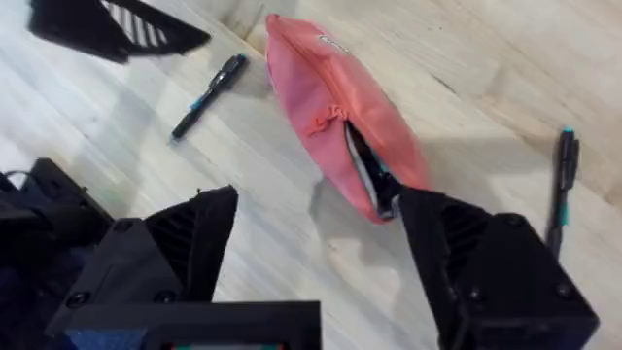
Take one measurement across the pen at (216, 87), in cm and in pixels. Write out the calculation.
Physical span ≈ 13.4 cm
Opposite edges: (173, 140), (243, 56)
Apparent span = √((243 - 173)² + (140 - 56)²) = 109 px
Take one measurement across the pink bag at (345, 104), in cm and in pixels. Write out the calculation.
Physical span ≈ 8.9 cm
Opposite edges: (300, 139), (374, 82)
Apparent span = √((374 - 300)² + (139 - 82)²) = 93 px
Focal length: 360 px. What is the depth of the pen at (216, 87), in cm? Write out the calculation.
Depth = focal length · physical span / apparent span = 360 · 13.4 / 109 = 44.3 cm
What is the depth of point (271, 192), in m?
0.414
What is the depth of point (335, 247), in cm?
40.0
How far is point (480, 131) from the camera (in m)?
0.357
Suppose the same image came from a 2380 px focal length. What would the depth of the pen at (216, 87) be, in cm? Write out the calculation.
Depth = focal length · physical span / apparent span = 2380 · 13.4 / 109 = 292.6 cm
